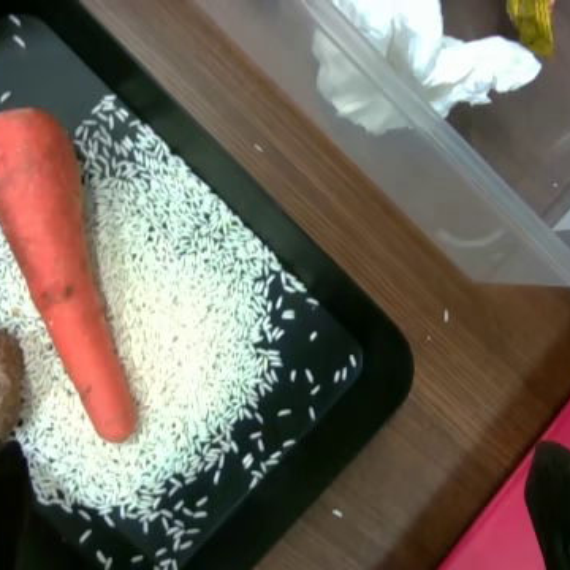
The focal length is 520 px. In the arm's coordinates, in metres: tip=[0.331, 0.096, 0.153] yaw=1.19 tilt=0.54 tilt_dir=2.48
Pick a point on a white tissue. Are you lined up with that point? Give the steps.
White tissue: pixel (452, 70)
Going straight down, the gripper lands at: (227, 374)
Offset right in the image: about 0.100 m
Offset up in the image: about 0.143 m
Image right, in the arm's axes = (cos(yaw), sin(yaw)) = (cos(1.19), sin(1.19)) = (0.372, 0.928)
Image up, in the arm's axes = (-sin(yaw), cos(yaw)) = (-0.928, 0.372)
Move = offset right * image right + offset up * image up = 0.100 * (0.372, 0.928) + 0.143 * (-0.928, 0.372) = (-0.096, 0.146) m
Goal = tip + move = (0.331, 0.096) + (-0.096, 0.146) = (0.235, 0.242) m
Length of the move = sqrt((-0.096)^2 + 0.146^2) = 0.175 m
Lined up (within 0.02 m)? 0.175 >= 0.02, so no
